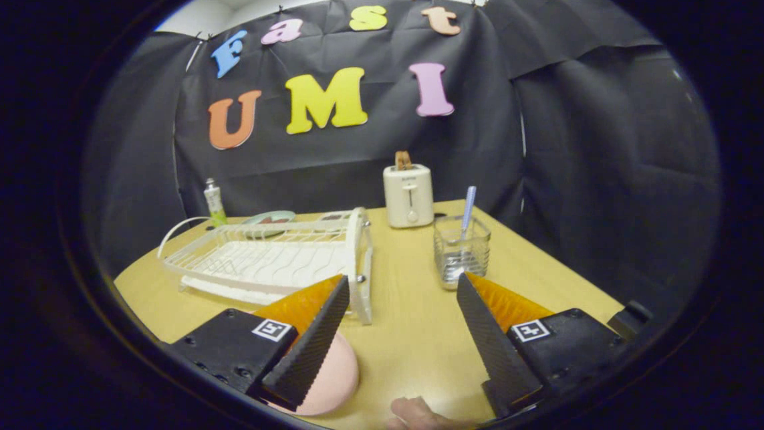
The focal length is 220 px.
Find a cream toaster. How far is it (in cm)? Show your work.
Position in the image: (408, 194)
Edges: (386, 197), (432, 193)
Apparent size = √((432 − 386)² + (197 − 193)²) = 46 px
Real size ≈ 11.7 cm
Distance = focal length × real size ÷ apparent size = 220 × 11.7 ÷ 46 = 56.0 cm
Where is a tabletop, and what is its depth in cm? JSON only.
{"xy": [406, 323], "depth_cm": 22.0}
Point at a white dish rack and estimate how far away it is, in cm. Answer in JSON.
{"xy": [273, 259], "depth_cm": 35.6}
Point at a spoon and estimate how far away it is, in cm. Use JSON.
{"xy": [468, 209], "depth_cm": 31.8}
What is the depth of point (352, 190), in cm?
84.6
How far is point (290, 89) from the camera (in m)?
0.72
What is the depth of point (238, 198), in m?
0.75
